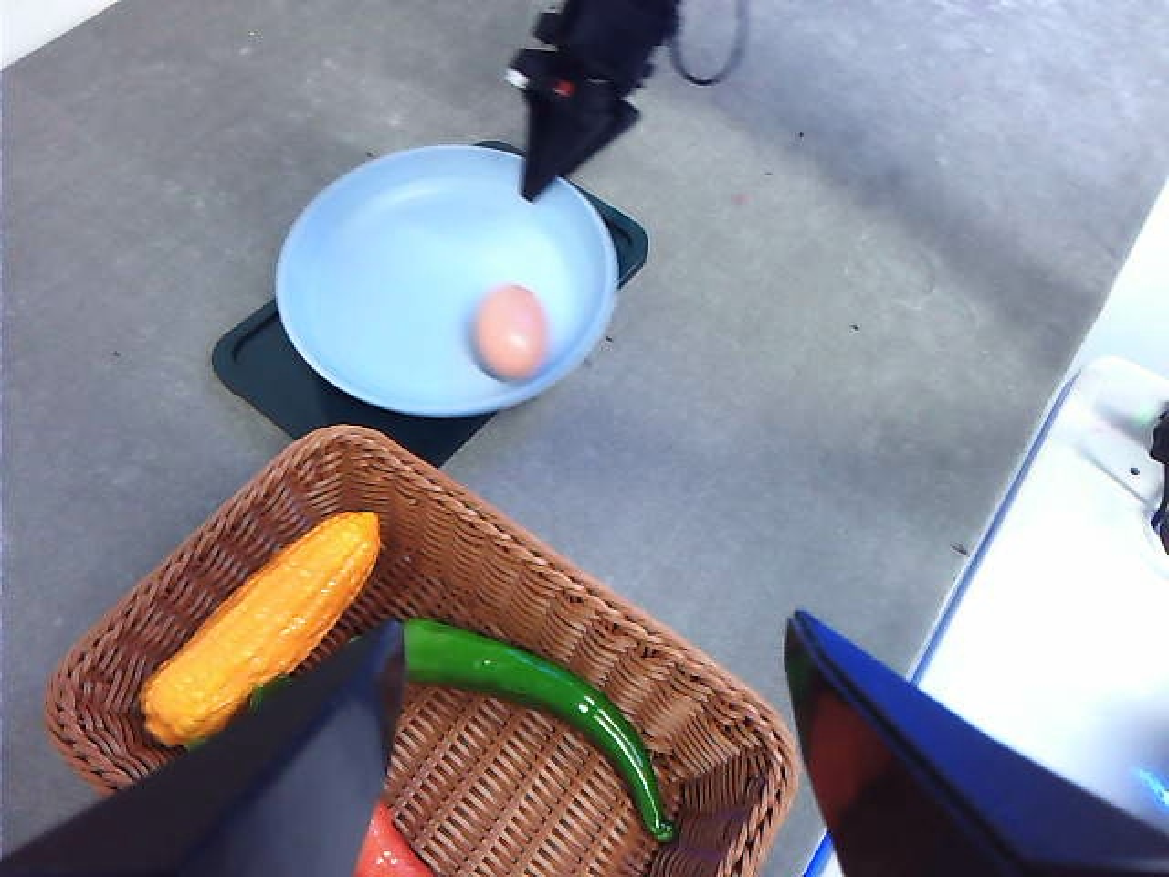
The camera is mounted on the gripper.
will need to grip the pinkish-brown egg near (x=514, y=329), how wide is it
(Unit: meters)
0.049 meters
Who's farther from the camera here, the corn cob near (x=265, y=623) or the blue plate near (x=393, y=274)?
the blue plate
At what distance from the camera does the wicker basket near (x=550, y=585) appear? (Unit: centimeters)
41.0 centimeters
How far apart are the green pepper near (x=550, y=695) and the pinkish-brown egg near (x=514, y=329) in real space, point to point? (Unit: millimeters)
226 millimeters
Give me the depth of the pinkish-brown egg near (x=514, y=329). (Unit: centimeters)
51.8 centimeters
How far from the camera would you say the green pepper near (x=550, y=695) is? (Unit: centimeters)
40.2 centimeters
